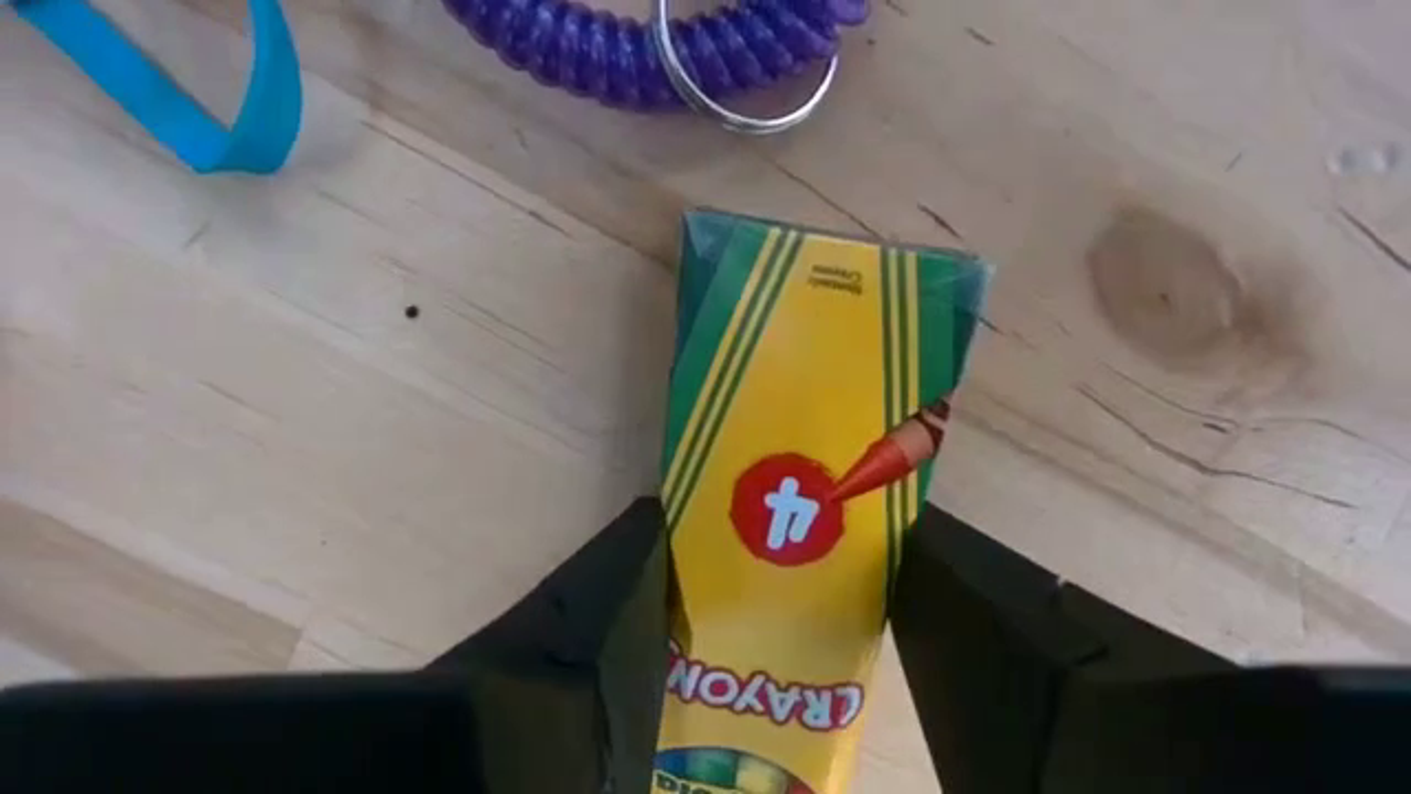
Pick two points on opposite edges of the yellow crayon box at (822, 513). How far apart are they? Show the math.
Actual span ~ 3.2 cm
Endpoints: (664, 499), (912, 522)
Apparent span = sqrt((912 - 664)**2 + (522 - 499)**2) = 249 px
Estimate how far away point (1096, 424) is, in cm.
10.2
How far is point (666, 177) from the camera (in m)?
0.091
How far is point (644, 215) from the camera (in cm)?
9.3
